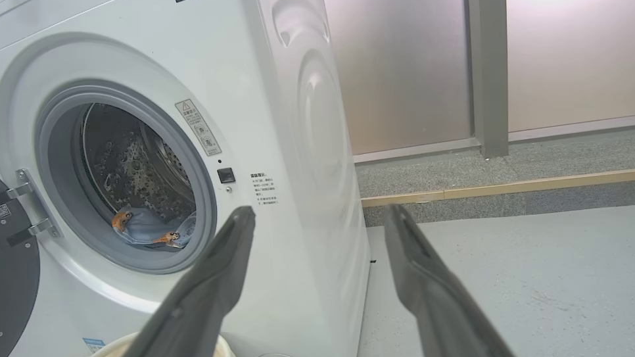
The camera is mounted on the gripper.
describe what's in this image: A white front-loading washing machine stands with its door open and some blue and orange fabric inside, next to frosted panels and a pale floor, with two dark gripper fingers in the foreground.
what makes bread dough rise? Yeast, which gives off carbon dioxide.
Depth-wise, which is further back, pixel x=224, y=10 or pixel x=528, y=204? pixel x=528, y=204
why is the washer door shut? It isn't shut, it's open.
